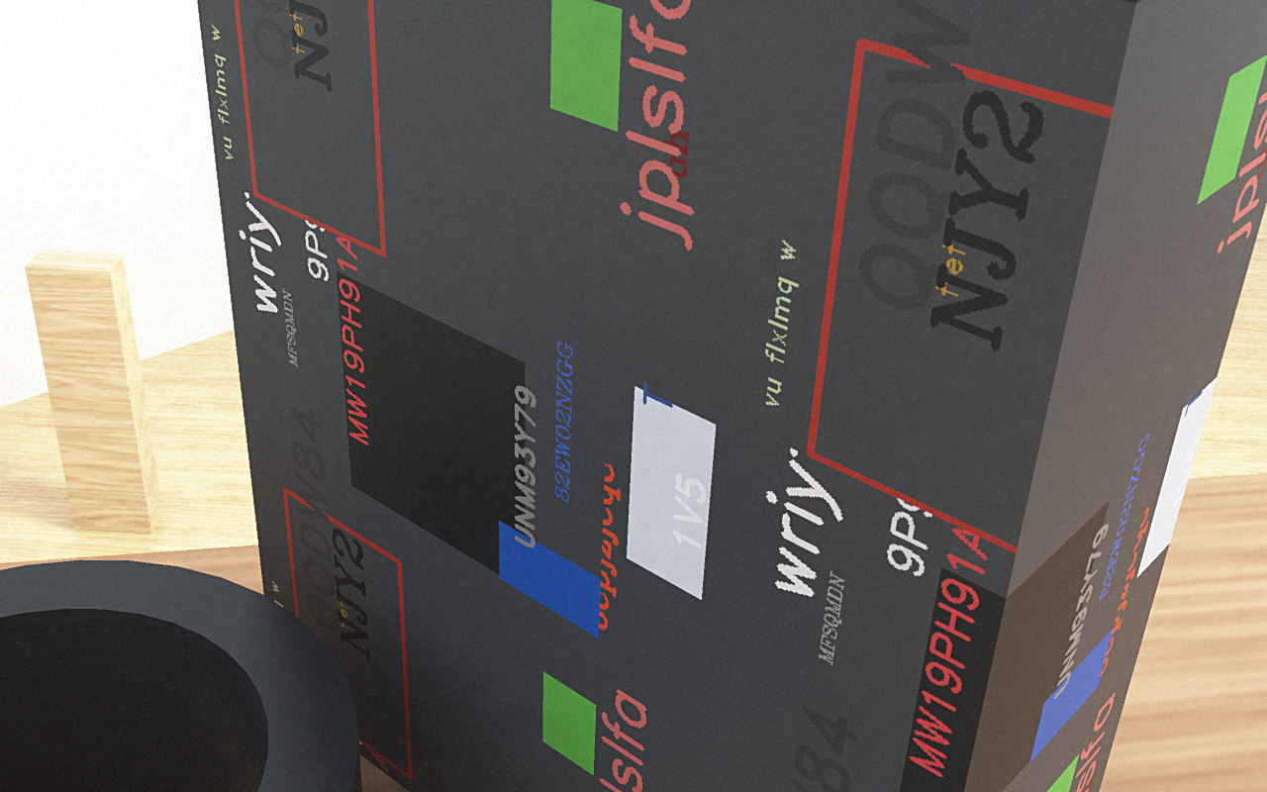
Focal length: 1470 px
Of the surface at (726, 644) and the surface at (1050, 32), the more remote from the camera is the surface at (726, 644).
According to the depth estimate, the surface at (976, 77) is 5.9 inches from the camera.
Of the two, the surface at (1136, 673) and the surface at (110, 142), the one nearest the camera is the surface at (1136, 673).
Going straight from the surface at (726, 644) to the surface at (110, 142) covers 120.9 inches.
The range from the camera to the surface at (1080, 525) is 7.2 inches.
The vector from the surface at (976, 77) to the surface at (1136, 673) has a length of 8.5 inches.
